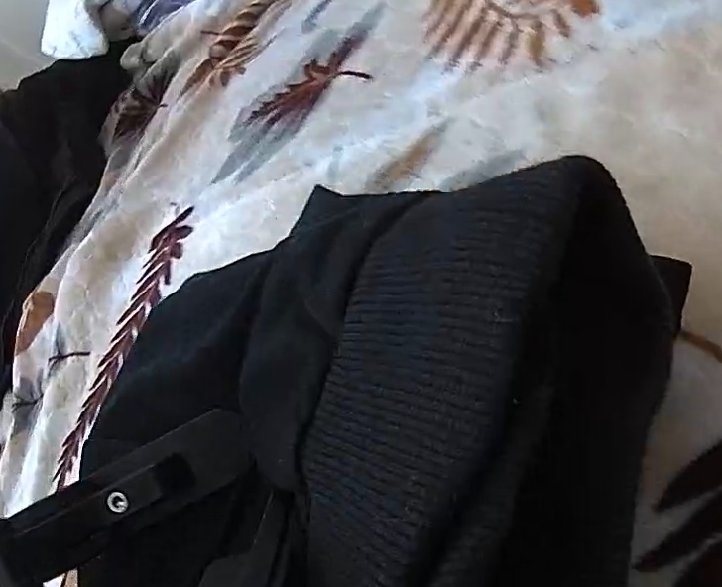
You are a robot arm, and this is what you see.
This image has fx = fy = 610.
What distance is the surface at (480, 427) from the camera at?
roughly 8.1 cm
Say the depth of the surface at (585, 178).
roughly 9.2 cm
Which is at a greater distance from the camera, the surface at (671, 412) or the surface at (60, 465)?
the surface at (60, 465)
